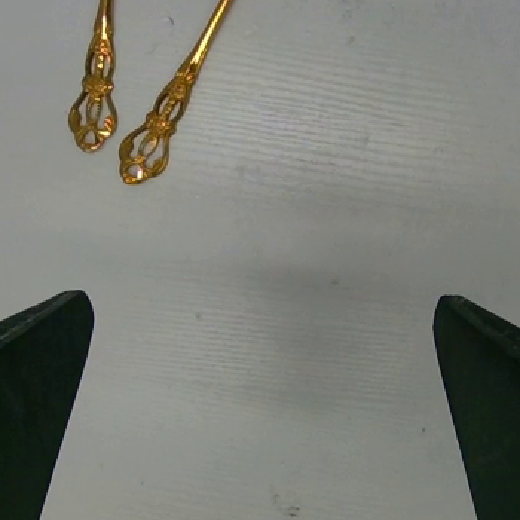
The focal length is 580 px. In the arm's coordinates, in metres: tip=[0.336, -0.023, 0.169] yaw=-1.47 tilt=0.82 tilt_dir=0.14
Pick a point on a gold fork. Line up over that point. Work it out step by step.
Gold fork: pixel (217, 24)
Going straight down, the gripper lands at: (285, 254)
Error right in the picture ≈ -0.034 m
Error up in the picture ≈ 0.116 m
Picture right, in the arm's axes = (cos(yaw), sin(yaw)) = (cos(-1.47), sin(-1.47)) = (0.101, -0.995)
Picture up, in the arm's axes = (-sin(yaw), cos(yaw)) = (0.995, 0.101)
Move = error right × picture right + error up × picture up = -0.034 × (0.101, -0.995) + 0.116 × (0.995, 0.101) = (0.112, 0.046) m
Target = tip + move = (0.336, -0.023) + (0.112, 0.046) = (0.448, 0.023) m
Length of the move = √(0.112² + 0.046²) = 0.121 m
Lined up before moving (within 0.02 m)? 0.121 ≥ 0.02, so no
